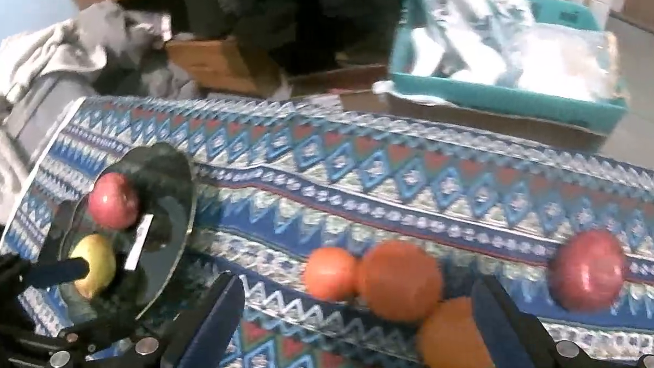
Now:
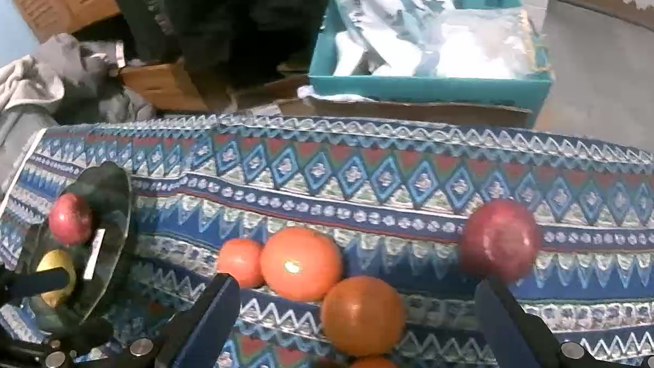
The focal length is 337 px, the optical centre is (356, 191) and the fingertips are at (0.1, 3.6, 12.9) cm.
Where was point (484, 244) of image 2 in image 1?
[582, 273]
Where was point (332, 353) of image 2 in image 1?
out of view
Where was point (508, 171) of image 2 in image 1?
[595, 199]
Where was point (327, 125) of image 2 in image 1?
[421, 130]
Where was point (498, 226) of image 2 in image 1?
[595, 257]
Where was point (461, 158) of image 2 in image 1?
[554, 181]
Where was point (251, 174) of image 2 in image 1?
[336, 174]
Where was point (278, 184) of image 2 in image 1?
[366, 188]
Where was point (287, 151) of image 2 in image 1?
[378, 153]
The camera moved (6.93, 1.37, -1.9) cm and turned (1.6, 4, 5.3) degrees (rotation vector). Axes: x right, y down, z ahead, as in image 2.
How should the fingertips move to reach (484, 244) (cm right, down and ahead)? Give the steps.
Match in image 1: (582, 273)
Lens distortion: too large to triangulate
Depth ≈ 24.3 cm
Right of the camera ≈ 9.8 cm
Down from the camera ≈ 4.0 cm
Offset = (right, down, depth) - fingertips = (9.8, 4.0, 24.3) - (0.1, 3.6, 12.9) = (9.7, 0.4, 11.4) cm
Would the fingertips close on that exact spot? no
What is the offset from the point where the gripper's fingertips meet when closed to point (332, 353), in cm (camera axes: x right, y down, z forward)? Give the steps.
Match in image 1: out of view, so can't triangulate
Depth ≈ 26.5 cm
Right of the camera ≈ -2.0 cm
Down from the camera ≈ 13.9 cm
Offset = (right, down, depth) - fingertips = (-2.0, 13.9, 26.5) - (0.1, 3.6, 12.9) = (-2.1, 10.3, 13.6) cm
Would the fingertips close on that exact spot? no
